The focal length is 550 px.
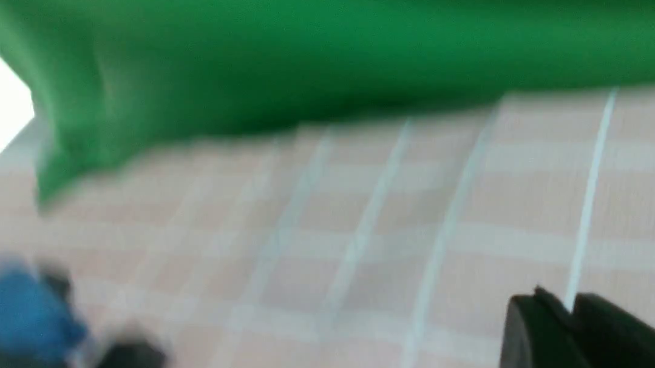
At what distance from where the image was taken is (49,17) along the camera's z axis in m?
0.39

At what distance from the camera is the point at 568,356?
8.4cm

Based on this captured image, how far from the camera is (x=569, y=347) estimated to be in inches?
3.43

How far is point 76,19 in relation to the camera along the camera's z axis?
1.232 ft
